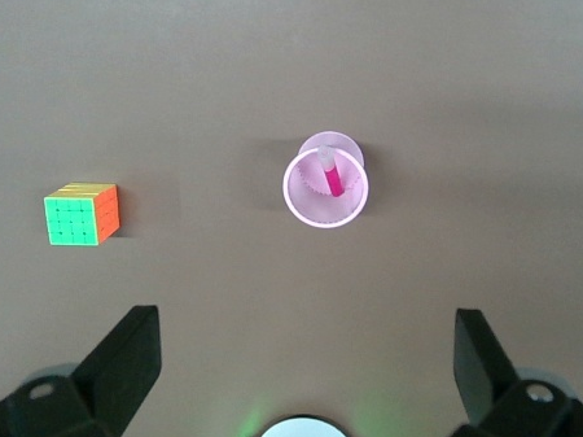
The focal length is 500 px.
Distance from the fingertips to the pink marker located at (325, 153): 37.3 centimetres.
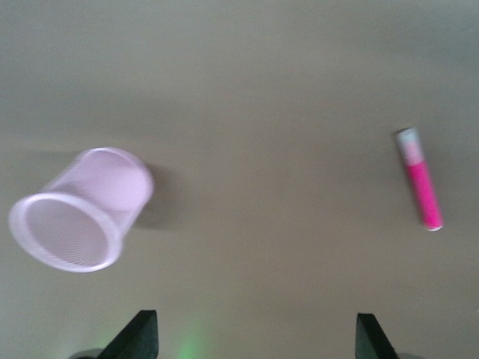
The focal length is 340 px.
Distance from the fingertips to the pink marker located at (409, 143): 25.9 centimetres.
